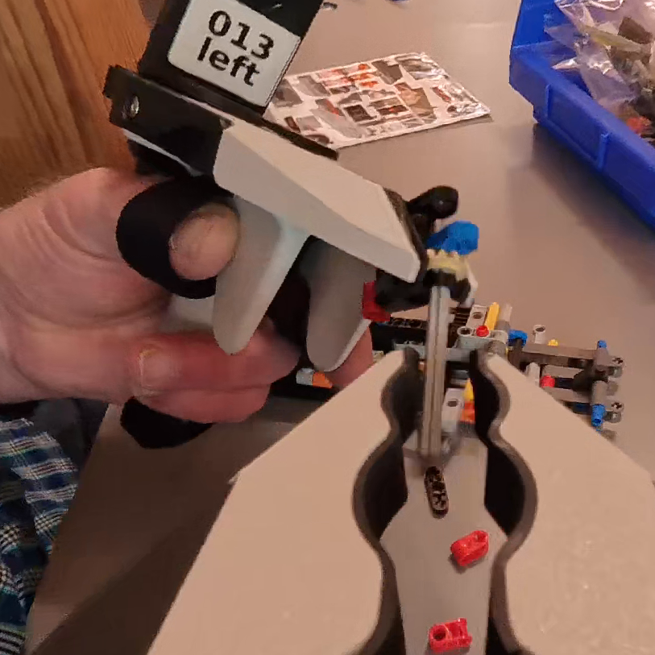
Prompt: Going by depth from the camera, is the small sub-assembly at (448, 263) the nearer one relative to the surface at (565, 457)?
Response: no

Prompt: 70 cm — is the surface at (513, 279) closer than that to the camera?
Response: yes

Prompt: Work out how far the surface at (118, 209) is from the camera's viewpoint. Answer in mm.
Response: 223 mm

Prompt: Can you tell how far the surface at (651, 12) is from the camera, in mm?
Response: 407 mm

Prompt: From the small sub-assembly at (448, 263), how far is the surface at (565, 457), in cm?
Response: 6.8 cm

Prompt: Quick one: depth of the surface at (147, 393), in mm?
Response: 232 mm

